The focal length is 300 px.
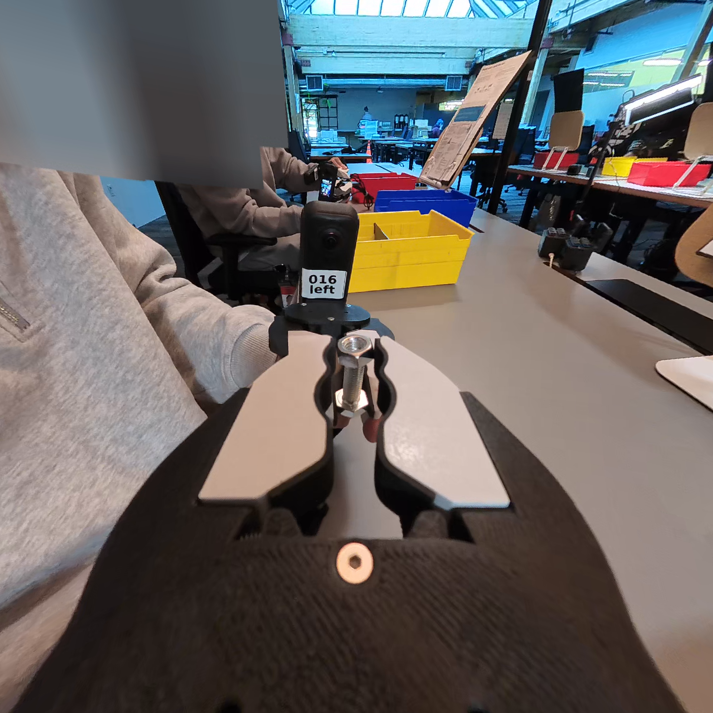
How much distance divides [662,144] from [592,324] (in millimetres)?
2750

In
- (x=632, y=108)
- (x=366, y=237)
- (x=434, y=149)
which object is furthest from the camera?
(x=632, y=108)

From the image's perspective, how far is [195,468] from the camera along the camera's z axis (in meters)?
0.070

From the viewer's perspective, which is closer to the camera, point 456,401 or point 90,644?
point 90,644

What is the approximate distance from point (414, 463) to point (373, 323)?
0.606 feet

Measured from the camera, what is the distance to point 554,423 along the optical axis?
0.327 metres

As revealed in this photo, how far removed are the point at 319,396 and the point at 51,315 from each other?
0.265 metres

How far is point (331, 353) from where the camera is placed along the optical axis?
0.124 metres

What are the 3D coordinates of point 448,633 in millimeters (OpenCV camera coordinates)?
(13, 40, 43)

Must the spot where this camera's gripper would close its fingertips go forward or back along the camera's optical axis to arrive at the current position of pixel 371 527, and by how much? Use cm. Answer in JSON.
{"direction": "forward", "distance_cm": 9.7}

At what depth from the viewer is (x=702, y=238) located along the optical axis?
0.336 m

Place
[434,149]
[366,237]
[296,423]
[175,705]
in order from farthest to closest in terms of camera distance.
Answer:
[434,149]
[366,237]
[296,423]
[175,705]

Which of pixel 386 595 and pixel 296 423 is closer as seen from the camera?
pixel 386 595

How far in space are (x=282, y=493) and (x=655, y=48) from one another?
855.2 cm

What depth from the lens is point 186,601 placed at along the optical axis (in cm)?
4.5

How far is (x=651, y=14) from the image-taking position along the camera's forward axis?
4.828 m

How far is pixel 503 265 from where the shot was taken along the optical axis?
0.710 meters

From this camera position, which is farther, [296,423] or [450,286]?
[450,286]

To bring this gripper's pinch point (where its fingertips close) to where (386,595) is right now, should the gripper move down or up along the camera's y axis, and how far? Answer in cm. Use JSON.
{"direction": "down", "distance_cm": 4.4}

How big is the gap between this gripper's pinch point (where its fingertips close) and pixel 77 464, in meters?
0.241

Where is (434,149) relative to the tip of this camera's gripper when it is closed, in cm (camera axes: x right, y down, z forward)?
(35.0, -92.3, 119.8)

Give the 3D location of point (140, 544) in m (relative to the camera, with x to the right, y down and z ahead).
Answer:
(-0.040, 0.035, 0.056)

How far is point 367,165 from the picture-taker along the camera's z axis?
7.879ft

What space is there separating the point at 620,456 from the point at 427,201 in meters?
0.824

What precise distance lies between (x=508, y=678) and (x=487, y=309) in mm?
553

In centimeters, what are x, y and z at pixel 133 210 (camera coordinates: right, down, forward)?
(-279.4, -182.6, 374.8)

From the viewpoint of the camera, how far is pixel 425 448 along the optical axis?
0.076 meters
